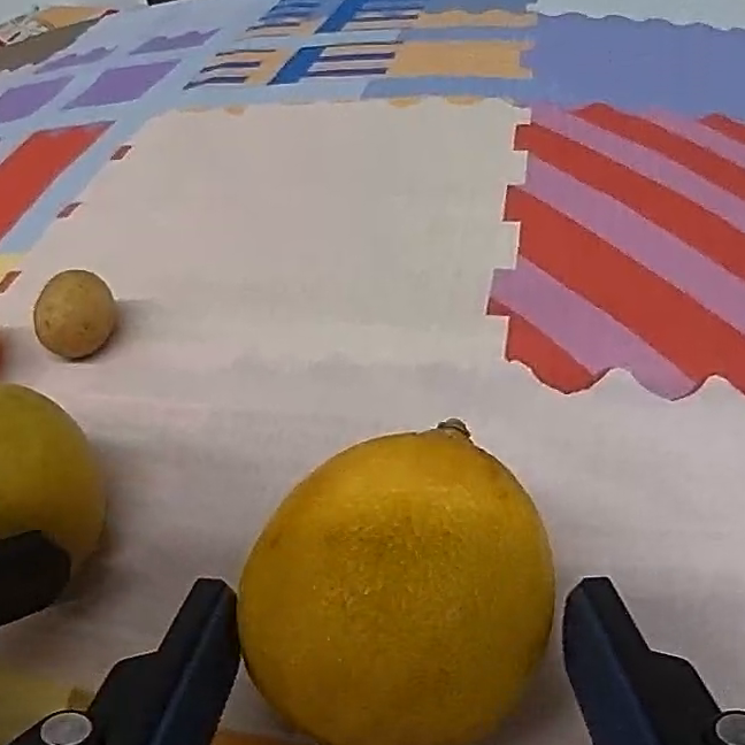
If a depth cutoff kept only the closer of the small brown speckled fruit located at (75, 313) and the yellow citrus fruit located at (400, 588), would the small brown speckled fruit located at (75, 313) be kept?
no
Would a hand coming straight in from the left edge of the frame pass the small brown speckled fruit located at (75, 313)'s horizontal position before reaching the yellow citrus fruit located at (400, 588)'s?
yes
In the camera image, the yellow citrus fruit located at (400, 588) is absent from which side of the small brown speckled fruit located at (75, 313): right or left?
left
Should the robot plan a narrower path for the small brown speckled fruit located at (75, 313) than for the yellow citrus fruit located at (400, 588)?
yes
Towing the yellow citrus fruit located at (400, 588) and the small brown speckled fruit located at (75, 313) away from the lens together, is the small brown speckled fruit located at (75, 313) the trailing one?
no
